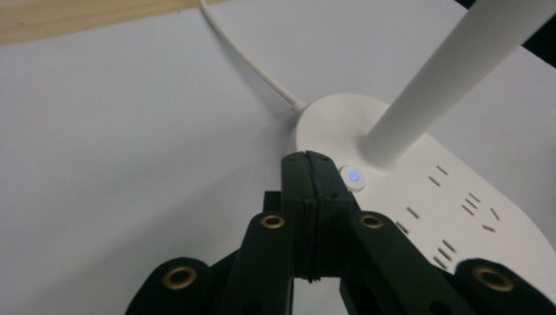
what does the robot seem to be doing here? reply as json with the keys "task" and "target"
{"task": "reaching to press a button", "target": "power button"}
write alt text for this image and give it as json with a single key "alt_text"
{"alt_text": "a dark robot gripper with closed jaws beside the glowing power button on a white device with a slanted post"}
What depth would a depth sensor at the camera report for the spot at (533, 278)? Reply in plain English.
Roughly 0.149 m from the viewpoint.
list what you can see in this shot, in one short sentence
there's a dark gripper, a white device with a post, slots and a lit power button, a white cable, and a pale surface with a wood-coloured strip at the edge.
Determine whether the blue-lit power button @ (353, 176) or the spot at (299, 36) is closer to the camera. Reply in plain English.
Should be the blue-lit power button @ (353, 176).
The spot at (455, 126) is how far from the camera? Reply in plain English.
It's about 0.257 m away.
Which lies at a shorter distance from the camera: the stem @ (453, 72) or the spot at (403, 32)? Reply in plain English.
The stem @ (453, 72), by the look of it.
